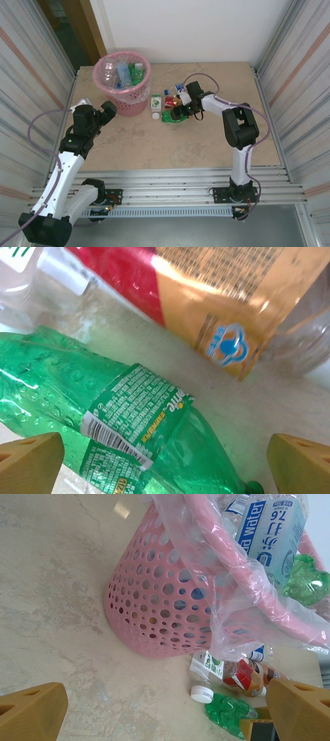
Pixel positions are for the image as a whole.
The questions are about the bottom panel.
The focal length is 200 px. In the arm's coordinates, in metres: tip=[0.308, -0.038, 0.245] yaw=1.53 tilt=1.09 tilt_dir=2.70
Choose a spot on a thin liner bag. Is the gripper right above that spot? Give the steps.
Thin liner bag: pixel (206, 560)
Where the gripper would land: (58, 710)
Error right in the picture ≈ 0.031 m
Error up in the picture ≈ 0.092 m
Picture right, in the arm's axes = (cos(yaw), sin(yaw)) = (cos(1.53), sin(1.53)) = (0.041, 0.999)
Picture up, in the arm's axes = (-sin(yaw), cos(yaw)) = (-0.999, 0.041)
Move = error right × picture right + error up × picture up = 0.031 × (0.041, 0.999) + 0.092 × (-0.999, 0.041) = (-0.091, 0.035) m
Goal = tip + move = (0.308, -0.038) + (-0.091, 0.035) = (0.217, -0.003) m
Distance to move = √((-0.091)² + 0.035²) = 0.097 m
Lined up (within 0.02 m)? 0.097 ≥ 0.02, so no
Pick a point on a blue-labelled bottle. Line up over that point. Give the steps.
Blue-labelled bottle: pixel (267, 530)
Where the gripper would land: (58, 710)
Error right in the picture ≈ 0.102 m
Error up in the picture ≈ 0.153 m
Picture right, in the arm's axes = (cos(yaw), sin(yaw)) = (cos(1.53), sin(1.53)) = (0.041, 0.999)
Picture up, in the arm's axes = (-sin(yaw), cos(yaw)) = (-0.999, 0.041)
Move = error right × picture right + error up × picture up = 0.102 × (0.041, 0.999) + 0.153 × (-0.999, 0.041) = (-0.149, 0.108) m
Goal = tip + move = (0.308, -0.038) + (-0.149, 0.108) = (0.159, 0.070) m
Distance to move = √((-0.149)² + 0.108²) = 0.184 m
Lined up before moving (within 0.02 m)? 0.184 ≥ 0.02, so no
